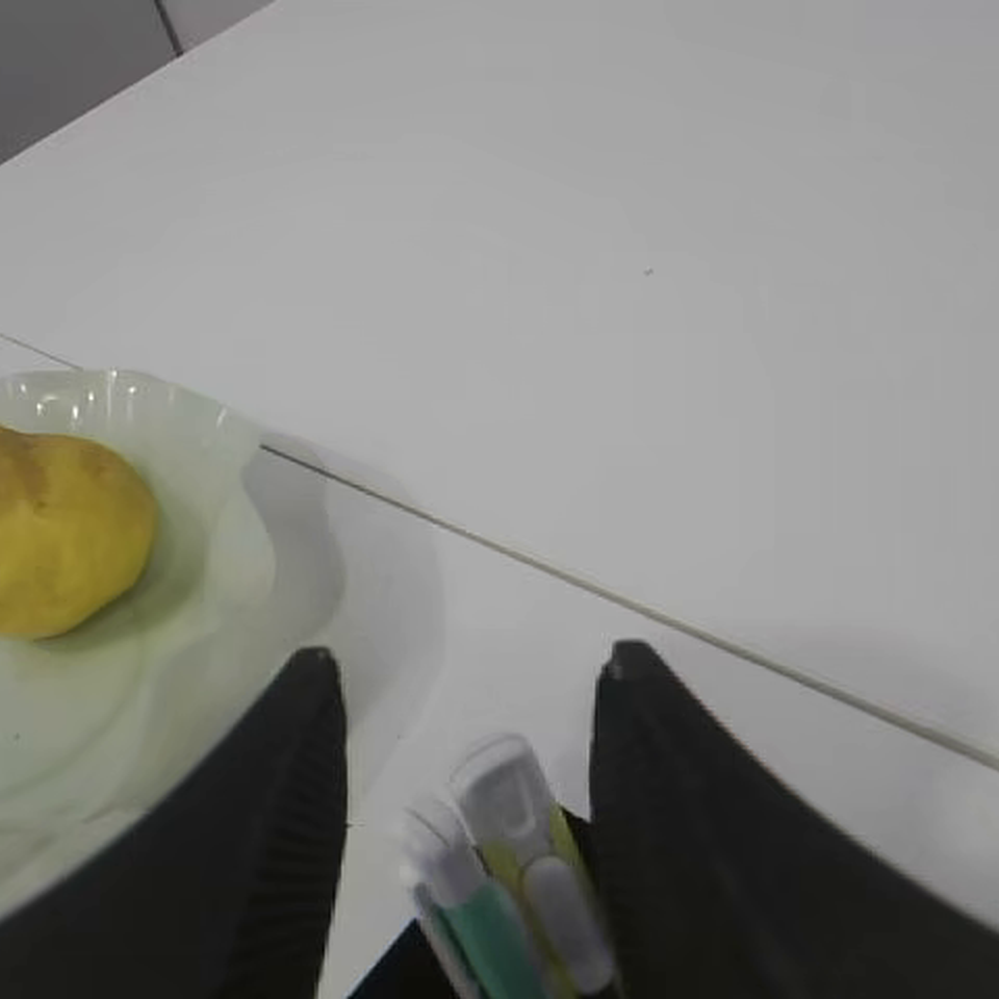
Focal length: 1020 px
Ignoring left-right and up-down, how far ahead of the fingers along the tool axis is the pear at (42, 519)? ~20.3 cm
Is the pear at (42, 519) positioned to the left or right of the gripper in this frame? Left
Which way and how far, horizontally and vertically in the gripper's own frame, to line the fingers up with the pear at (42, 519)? 13.3 cm to the left, 8.4 cm down
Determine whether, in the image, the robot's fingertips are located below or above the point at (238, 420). Below
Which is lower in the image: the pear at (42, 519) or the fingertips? The fingertips
